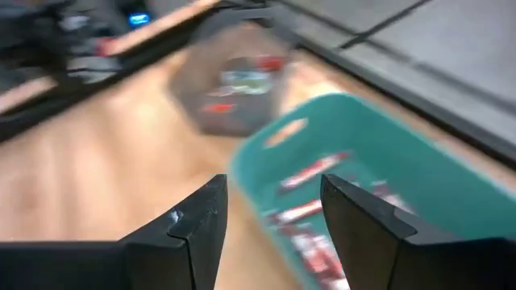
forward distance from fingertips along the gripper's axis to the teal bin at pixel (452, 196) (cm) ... 8.3
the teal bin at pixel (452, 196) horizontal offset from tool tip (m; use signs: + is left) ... -0.146
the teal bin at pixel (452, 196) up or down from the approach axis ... down
